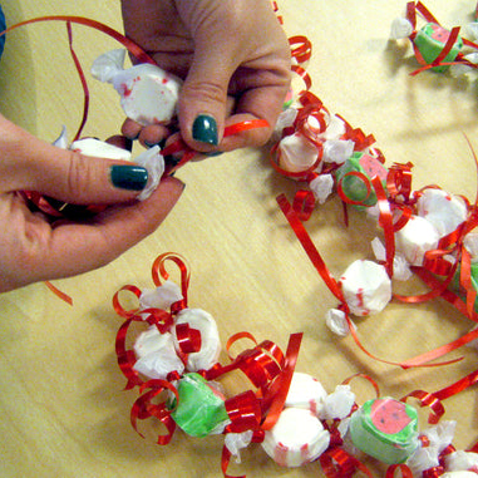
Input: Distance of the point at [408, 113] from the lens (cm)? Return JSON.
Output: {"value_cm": 37.4}
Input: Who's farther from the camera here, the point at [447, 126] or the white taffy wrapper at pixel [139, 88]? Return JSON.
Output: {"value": "point at [447, 126]"}
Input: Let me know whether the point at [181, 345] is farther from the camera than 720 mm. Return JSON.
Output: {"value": false}
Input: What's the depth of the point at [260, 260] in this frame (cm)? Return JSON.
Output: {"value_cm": 32.8}
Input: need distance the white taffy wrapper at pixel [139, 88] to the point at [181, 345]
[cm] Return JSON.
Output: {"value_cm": 10.7}
